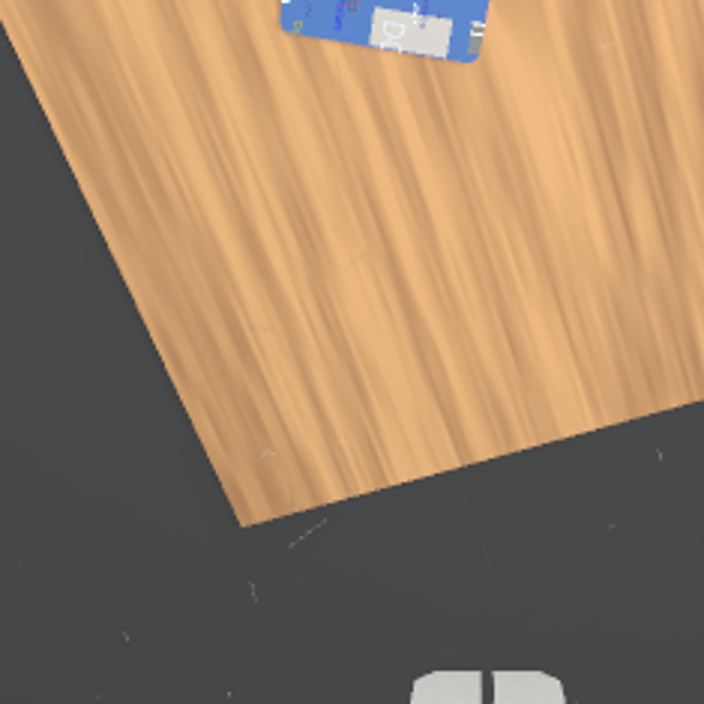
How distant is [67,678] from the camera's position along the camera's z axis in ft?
1.413

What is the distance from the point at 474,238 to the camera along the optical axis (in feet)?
1.134

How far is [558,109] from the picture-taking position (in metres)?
0.327

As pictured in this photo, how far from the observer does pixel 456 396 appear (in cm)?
36.9

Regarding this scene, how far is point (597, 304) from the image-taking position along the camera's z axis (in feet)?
1.154

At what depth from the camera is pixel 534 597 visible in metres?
0.402
